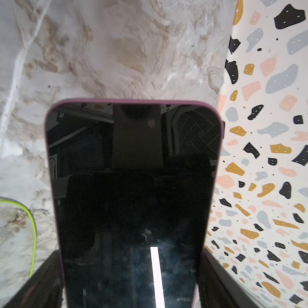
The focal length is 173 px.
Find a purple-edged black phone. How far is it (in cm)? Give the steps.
Location: (132, 174)
Opposite edges: (53, 203), (211, 203)
Size in pixels = 211 - 53 = 158 px
Physical size ≈ 7.1 cm
Distance from the camera = focal length × physical size / size in pixels = 173 × 7.1 / 158 = 7.8 cm
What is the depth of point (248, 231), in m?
0.613
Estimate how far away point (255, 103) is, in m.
0.407
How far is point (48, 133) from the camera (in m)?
0.068
